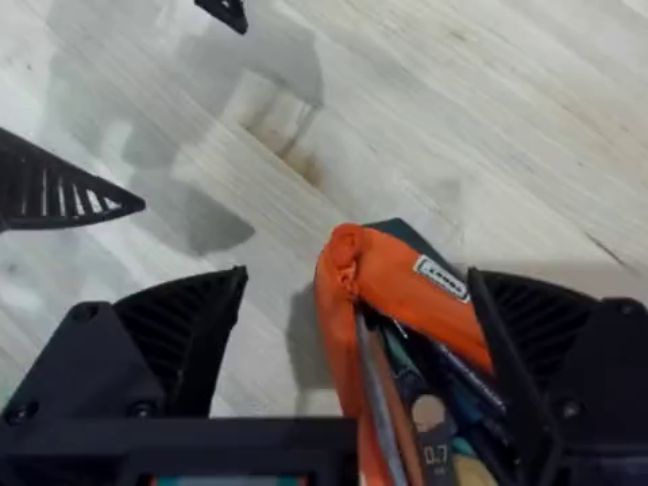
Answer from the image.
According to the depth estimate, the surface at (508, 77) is 0.33m from the camera.
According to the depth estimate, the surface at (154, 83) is 0.39m from the camera.
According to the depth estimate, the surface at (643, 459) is 0.10m from the camera.
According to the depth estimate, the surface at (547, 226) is 0.32m from the camera.
